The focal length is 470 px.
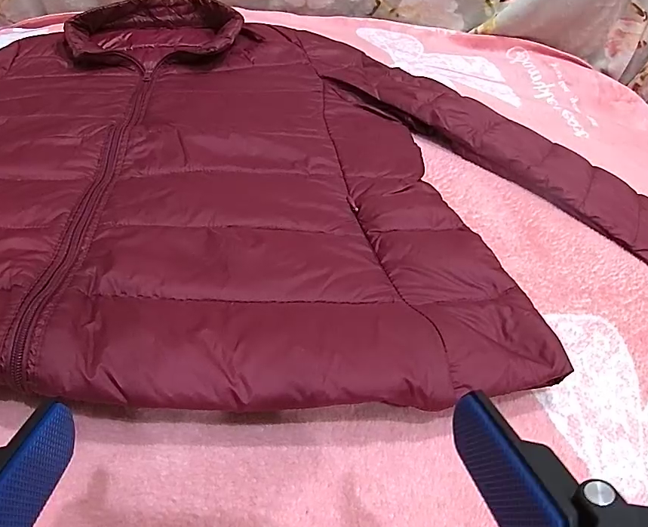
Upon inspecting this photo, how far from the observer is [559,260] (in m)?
0.345

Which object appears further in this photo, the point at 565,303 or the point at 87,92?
the point at 87,92

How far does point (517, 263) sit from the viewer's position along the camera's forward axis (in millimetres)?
331

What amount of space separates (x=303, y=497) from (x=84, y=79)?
0.471m

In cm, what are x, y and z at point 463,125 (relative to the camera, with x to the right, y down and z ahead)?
(14.1, -13.5, 43.4)

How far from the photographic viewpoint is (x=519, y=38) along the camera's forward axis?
28.30 inches

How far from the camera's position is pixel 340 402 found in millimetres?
195

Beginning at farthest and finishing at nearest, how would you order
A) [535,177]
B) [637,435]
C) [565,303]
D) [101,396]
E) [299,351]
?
[535,177], [565,303], [637,435], [299,351], [101,396]

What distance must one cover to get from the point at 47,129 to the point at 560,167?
497 millimetres

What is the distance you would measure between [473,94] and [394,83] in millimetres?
154

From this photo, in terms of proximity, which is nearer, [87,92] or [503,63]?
[87,92]

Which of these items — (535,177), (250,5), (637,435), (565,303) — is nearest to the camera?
(637,435)

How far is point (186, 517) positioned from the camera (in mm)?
166

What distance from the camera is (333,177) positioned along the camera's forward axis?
1.123 feet

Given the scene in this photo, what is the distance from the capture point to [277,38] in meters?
0.525

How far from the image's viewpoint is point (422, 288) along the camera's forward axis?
0.872 ft

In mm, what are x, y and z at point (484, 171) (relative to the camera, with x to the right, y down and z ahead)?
(158, -88, 428)

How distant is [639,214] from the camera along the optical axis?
402 mm

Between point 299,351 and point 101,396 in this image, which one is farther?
point 299,351

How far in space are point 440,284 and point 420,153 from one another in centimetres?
16.6

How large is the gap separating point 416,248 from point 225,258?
0.120m

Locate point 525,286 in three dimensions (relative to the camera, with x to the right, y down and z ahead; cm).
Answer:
(14.6, 1.6, 31.3)

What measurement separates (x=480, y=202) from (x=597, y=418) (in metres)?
0.206
